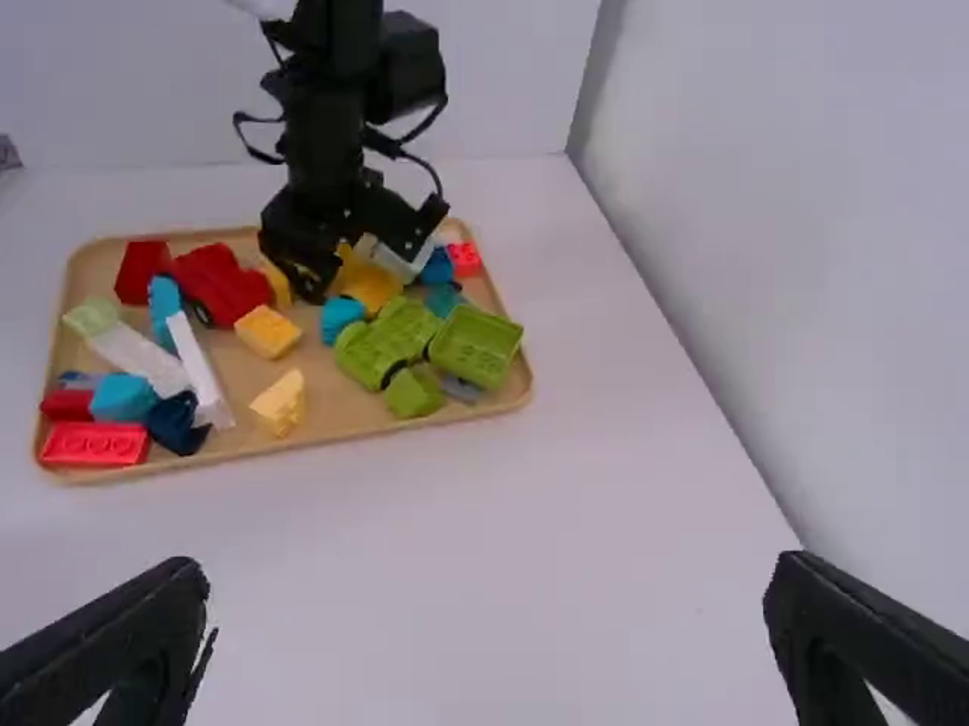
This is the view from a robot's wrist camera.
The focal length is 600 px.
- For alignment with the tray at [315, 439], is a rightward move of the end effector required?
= nope
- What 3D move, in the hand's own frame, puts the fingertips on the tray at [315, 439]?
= 13.3 cm left, 17.3 cm down, 31.4 cm forward
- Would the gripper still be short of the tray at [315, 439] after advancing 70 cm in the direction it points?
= nope
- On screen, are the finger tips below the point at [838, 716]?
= nope
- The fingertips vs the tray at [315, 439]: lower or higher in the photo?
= lower
